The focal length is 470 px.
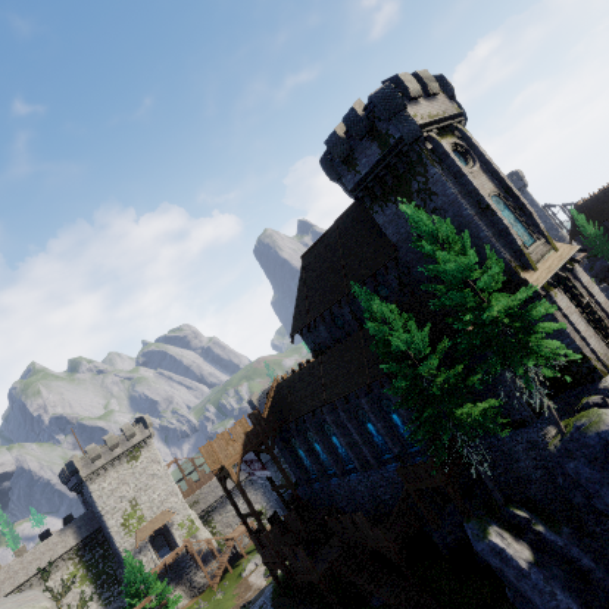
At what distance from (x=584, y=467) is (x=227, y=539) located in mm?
57939

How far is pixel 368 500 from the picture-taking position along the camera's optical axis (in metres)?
38.9

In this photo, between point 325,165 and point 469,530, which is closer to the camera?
point 469,530

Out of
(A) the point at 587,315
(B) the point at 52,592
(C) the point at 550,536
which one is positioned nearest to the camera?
(C) the point at 550,536

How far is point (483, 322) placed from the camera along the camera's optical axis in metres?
22.4

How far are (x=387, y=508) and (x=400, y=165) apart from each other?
24.9 metres

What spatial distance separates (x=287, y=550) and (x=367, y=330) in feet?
56.8

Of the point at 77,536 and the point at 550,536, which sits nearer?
the point at 550,536

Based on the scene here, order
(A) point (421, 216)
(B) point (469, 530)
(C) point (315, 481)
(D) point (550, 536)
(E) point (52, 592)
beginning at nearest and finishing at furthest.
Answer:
1. (A) point (421, 216)
2. (D) point (550, 536)
3. (B) point (469, 530)
4. (C) point (315, 481)
5. (E) point (52, 592)

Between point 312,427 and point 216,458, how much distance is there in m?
8.90

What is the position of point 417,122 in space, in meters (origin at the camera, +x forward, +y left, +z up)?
(26.80, -6.66, 10.86)

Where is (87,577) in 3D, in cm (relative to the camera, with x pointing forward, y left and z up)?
(6380, 2729, -3349)

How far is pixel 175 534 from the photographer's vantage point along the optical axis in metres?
67.4

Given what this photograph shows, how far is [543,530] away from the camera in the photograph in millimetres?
24735

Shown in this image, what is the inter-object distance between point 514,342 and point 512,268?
253 inches

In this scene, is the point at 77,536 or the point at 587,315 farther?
the point at 77,536

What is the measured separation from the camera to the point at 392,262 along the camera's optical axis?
32161 millimetres

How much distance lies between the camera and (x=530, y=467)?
26860 millimetres

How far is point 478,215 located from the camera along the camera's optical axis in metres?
27.0

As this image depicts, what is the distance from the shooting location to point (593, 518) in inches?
959

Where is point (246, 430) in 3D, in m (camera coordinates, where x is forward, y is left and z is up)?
(45.06, 5.38, -11.13)

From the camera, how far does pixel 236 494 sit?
7435cm

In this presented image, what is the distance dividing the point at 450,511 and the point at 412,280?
14325 millimetres
